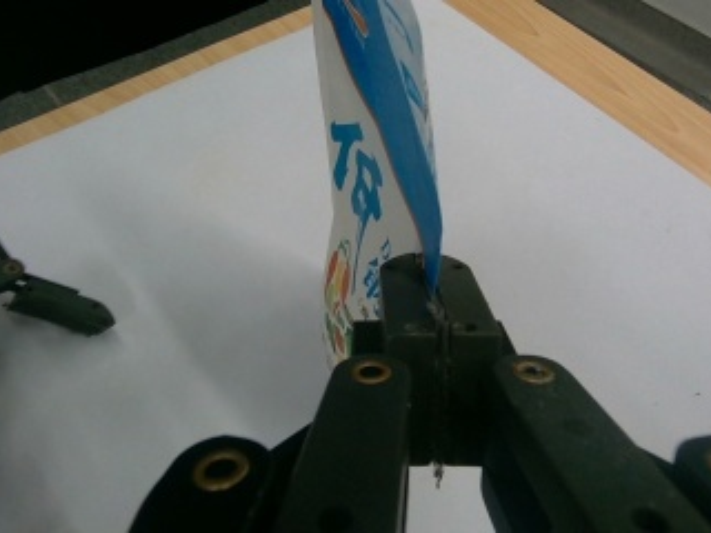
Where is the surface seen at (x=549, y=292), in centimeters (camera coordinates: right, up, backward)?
(10.8, -1.4, -26.2)

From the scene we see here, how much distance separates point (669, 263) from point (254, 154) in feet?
0.853

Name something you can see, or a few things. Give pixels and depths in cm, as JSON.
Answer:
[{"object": "pouch", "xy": [376, 156], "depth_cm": 11.1}]

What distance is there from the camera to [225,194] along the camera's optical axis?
0.294m

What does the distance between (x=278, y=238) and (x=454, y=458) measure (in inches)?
8.31

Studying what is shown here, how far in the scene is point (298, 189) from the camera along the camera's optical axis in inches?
11.65

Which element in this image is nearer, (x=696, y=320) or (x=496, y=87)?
(x=696, y=320)

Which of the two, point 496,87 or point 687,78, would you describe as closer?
point 496,87

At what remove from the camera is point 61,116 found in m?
0.353

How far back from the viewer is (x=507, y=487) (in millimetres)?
68

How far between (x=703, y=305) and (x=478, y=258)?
0.417 ft

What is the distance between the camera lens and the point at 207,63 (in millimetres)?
379

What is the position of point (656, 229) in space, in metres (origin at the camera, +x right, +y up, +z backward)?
(0.183, 0.022, -0.284)

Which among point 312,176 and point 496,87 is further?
point 496,87

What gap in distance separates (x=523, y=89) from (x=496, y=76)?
0.074ft

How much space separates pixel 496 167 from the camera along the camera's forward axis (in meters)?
0.307

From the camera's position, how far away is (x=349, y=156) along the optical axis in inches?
5.19

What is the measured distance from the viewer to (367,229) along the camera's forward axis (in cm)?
13.9
